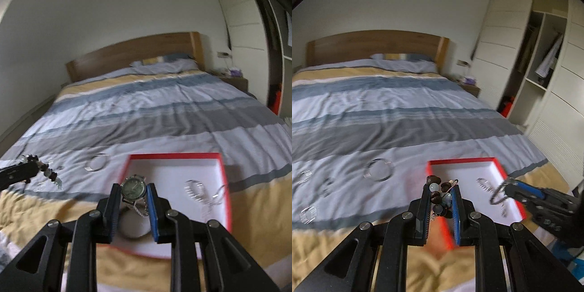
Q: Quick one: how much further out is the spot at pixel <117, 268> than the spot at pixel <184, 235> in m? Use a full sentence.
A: The additional distance from the camera to the spot at pixel <117, 268>, beyond the spot at pixel <184, 235>, is 0.10 meters.
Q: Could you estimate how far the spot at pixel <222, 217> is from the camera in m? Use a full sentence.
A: The spot at pixel <222, 217> appears at a camera distance of 0.19 meters.
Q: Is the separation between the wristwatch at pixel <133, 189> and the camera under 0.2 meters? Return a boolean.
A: true
